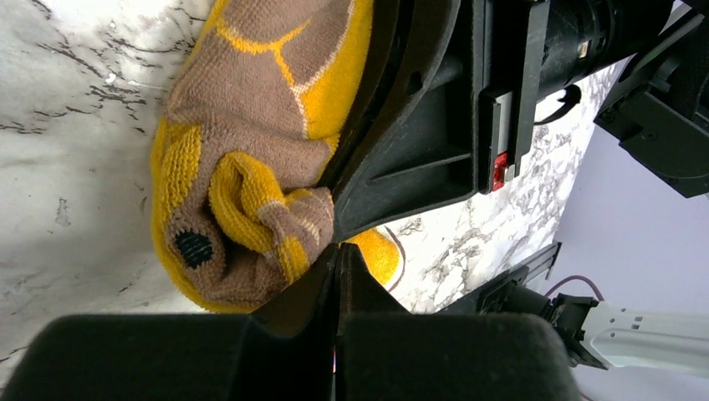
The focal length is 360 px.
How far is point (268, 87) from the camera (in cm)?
13.7
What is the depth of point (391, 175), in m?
0.16
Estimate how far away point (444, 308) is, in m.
0.40
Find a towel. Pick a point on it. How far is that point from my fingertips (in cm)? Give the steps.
Where the fingertips would meet: at (340, 250), depth ~ 14.9 cm
Towel: at (264, 91), depth ~ 13.6 cm
Ahead = object depth - fingertip depth = 13.6 - 14.9 = -1.3 cm
Right of the fingertips ~ -2.8 cm
Down from the fingertips ~ -6.1 cm
Total distance = sqrt(ahead**2 + right**2 + down**2) = sqrt((-1.3)**2 + (-2.8)**2 + (-6.1)**2) = 6.8 cm
